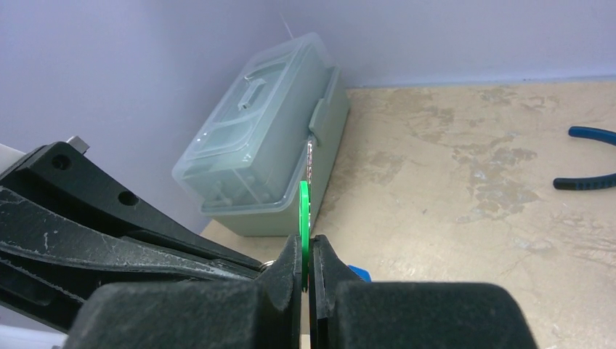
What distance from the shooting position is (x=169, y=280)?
0.148m

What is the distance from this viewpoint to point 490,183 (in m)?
0.500

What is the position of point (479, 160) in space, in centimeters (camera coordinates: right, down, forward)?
(28.6, -3.0, 53.8)

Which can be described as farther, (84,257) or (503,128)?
(503,128)

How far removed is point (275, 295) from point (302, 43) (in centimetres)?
67.4

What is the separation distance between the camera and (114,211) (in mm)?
149

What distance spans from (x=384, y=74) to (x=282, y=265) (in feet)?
2.610

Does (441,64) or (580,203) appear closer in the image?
(580,203)

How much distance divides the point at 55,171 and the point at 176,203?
2.048 ft

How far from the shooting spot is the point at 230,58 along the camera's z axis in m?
0.775

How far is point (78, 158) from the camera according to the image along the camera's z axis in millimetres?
152

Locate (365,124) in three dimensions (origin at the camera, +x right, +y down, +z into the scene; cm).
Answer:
(12.4, -12.6, 74.6)

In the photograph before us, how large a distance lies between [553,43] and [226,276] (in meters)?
0.700

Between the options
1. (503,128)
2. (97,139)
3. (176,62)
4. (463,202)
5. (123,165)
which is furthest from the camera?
(176,62)

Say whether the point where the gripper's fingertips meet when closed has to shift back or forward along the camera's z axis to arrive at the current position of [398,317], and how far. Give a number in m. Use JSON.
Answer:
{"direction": "back", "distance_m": 0.113}

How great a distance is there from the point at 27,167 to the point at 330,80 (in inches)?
25.49

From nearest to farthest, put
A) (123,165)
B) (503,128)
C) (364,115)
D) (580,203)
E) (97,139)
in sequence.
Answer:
(580,203)
(503,128)
(97,139)
(123,165)
(364,115)

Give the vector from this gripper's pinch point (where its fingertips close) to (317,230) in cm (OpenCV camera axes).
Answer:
(0.9, 6.3, 45.3)

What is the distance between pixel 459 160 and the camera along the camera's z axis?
0.557 m

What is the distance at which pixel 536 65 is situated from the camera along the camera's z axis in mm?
608

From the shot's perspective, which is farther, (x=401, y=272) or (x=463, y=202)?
(x=463, y=202)

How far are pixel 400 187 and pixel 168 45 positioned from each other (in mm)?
561

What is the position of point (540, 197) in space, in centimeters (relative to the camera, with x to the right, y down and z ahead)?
(32.7, 2.8, 44.9)

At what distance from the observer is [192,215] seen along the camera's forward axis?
76.4 centimetres

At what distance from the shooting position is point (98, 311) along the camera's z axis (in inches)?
1.24

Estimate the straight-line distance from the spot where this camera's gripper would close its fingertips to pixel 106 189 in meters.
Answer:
0.104

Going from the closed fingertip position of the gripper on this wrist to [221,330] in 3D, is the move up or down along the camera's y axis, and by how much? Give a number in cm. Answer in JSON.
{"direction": "up", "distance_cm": 2.0}
